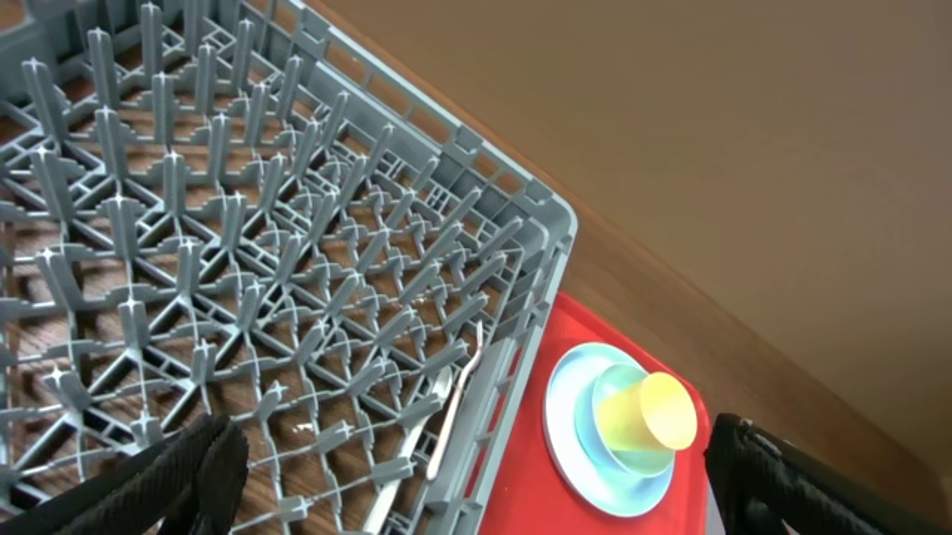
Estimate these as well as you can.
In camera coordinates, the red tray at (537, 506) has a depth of 46.2 cm.
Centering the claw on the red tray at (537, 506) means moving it 5.7 cm to the right and 33.6 cm down.
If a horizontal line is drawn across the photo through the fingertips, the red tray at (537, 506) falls below it.
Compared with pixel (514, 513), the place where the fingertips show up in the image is higher.
